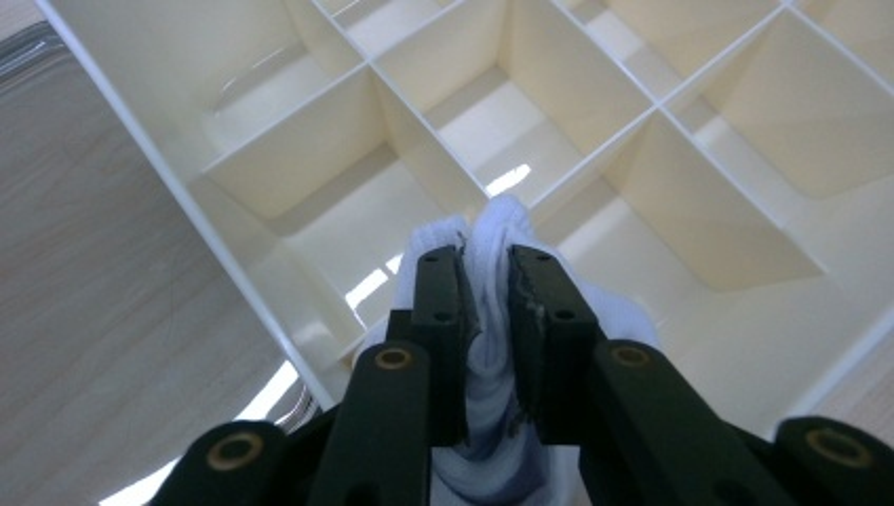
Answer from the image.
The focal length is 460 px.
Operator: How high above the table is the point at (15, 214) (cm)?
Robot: approximately 0.0cm
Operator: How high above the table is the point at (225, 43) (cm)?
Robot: approximately 1.9cm
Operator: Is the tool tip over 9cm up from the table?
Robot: no
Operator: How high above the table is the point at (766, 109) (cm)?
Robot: approximately 2.0cm
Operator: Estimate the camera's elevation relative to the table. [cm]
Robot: approximately 16.6cm
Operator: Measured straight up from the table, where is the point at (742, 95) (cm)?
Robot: approximately 1.7cm
